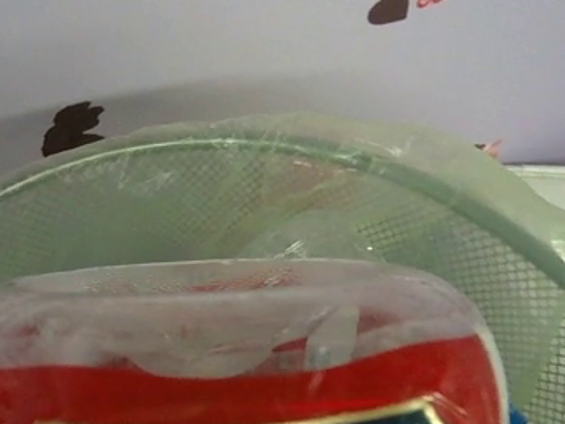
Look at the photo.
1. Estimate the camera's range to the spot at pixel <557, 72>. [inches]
approx. 18.0 inches
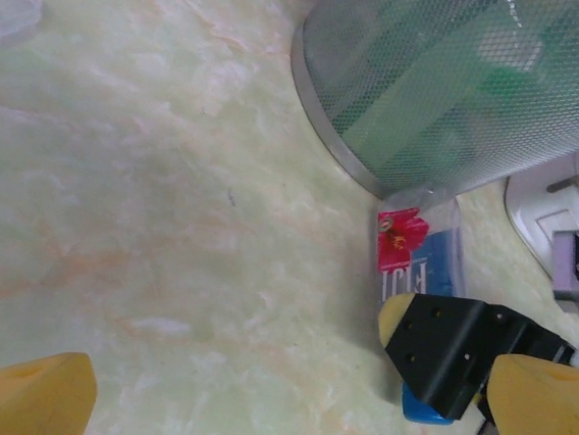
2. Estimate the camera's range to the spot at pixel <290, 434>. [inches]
approx. 8.4 inches
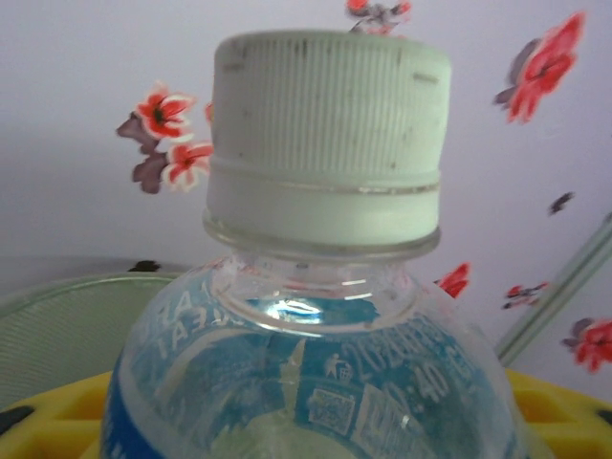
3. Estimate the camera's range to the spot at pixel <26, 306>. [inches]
approx. 9.6 inches
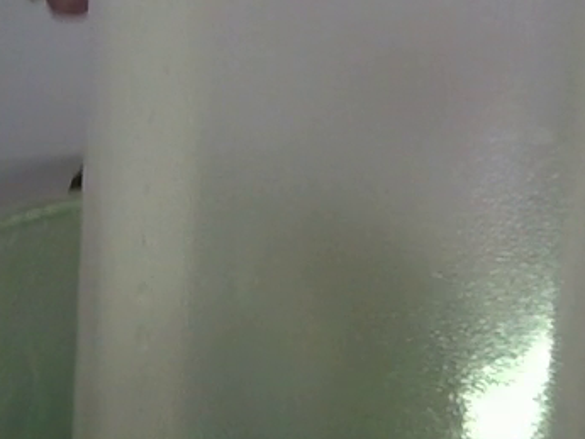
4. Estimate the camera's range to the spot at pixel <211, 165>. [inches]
approx. 2.4 inches
